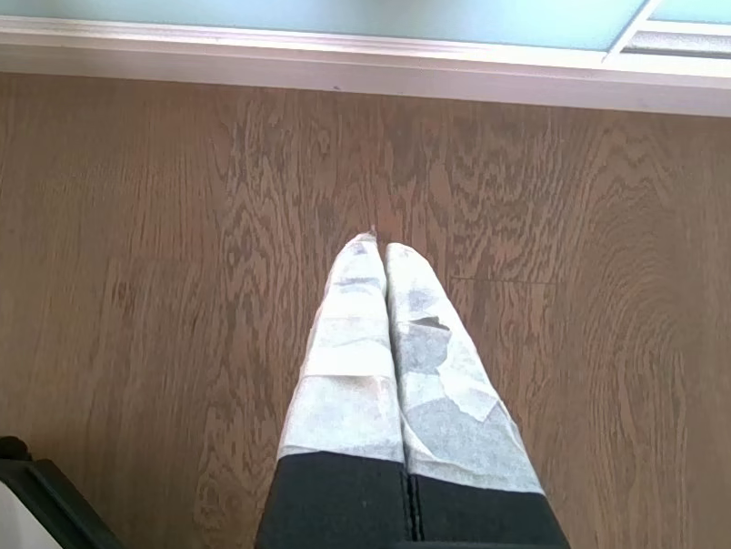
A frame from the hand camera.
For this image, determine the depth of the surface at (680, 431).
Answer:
Close to 64.3 cm.
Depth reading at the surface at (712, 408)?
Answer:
Somewhere near 65.0 cm.
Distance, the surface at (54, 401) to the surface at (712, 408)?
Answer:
71.1 cm or so.
